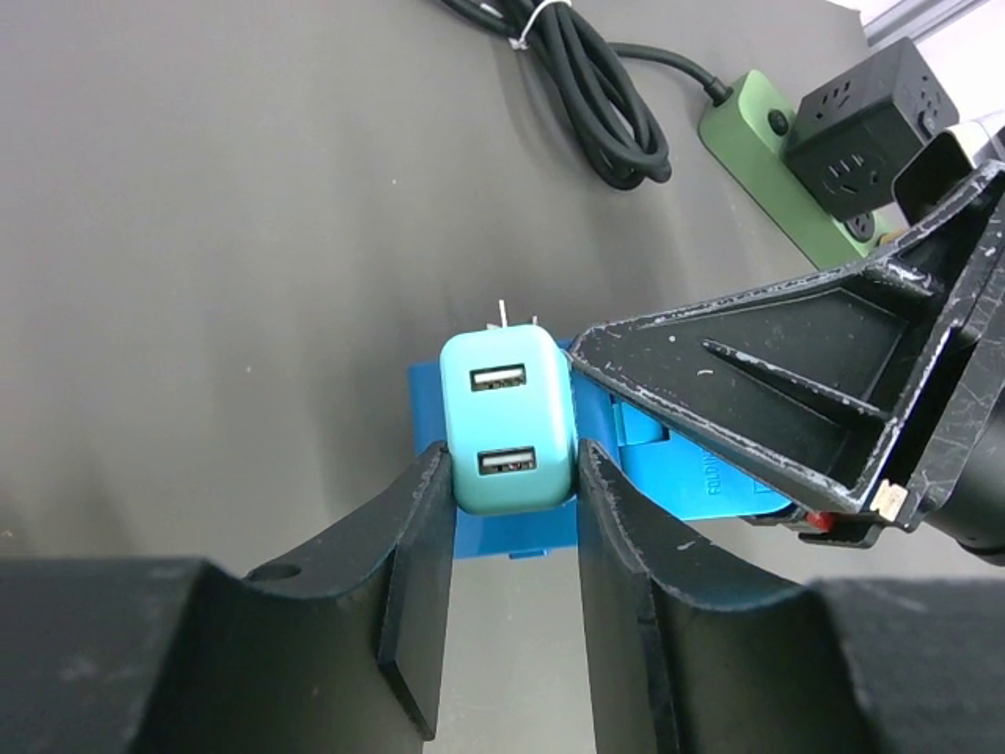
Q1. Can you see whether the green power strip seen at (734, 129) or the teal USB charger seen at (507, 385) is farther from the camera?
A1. The green power strip is the farther one.

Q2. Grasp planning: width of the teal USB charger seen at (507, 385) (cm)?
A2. About 2.7 cm, judging by the image.

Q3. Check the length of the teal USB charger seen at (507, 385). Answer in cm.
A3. I make the teal USB charger seen at (507, 385) about 3.9 cm.

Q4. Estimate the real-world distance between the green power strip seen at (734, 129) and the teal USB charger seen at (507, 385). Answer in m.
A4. It comes to 0.291 m.

